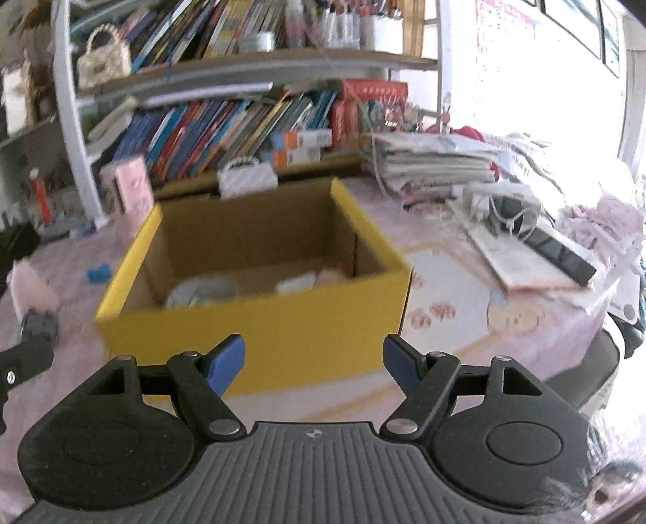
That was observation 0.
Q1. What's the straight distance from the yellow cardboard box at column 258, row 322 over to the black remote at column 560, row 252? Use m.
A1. Approximately 0.505 metres

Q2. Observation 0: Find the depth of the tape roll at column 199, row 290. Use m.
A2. Approximately 0.347 metres

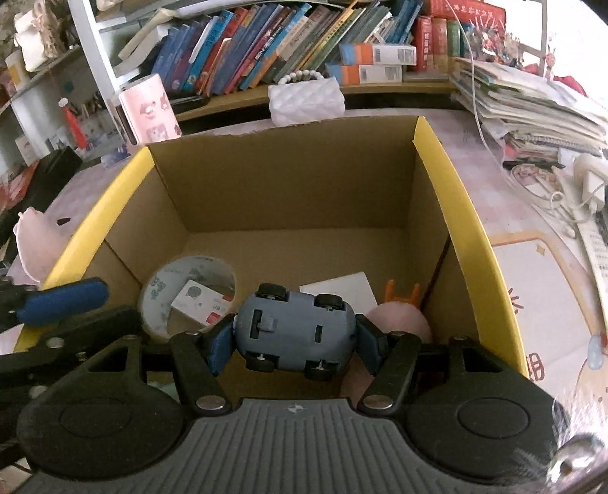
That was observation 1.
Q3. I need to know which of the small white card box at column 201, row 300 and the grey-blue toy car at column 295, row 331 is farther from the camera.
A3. The small white card box

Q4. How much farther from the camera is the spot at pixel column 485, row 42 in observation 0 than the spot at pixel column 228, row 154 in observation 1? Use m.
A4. 0.636 metres

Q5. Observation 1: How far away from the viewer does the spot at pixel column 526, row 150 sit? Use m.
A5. Approximately 0.301 metres

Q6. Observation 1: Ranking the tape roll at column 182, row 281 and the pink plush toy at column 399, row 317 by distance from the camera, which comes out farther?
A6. The tape roll

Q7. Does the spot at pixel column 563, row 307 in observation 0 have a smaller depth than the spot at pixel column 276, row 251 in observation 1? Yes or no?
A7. No

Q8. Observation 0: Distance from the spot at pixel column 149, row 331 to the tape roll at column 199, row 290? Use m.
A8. Approximately 0.162 metres

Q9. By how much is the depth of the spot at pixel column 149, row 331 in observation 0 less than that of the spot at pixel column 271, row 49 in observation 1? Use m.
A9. 0.267 metres

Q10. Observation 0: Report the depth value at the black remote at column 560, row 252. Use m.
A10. Approximately 0.391 metres

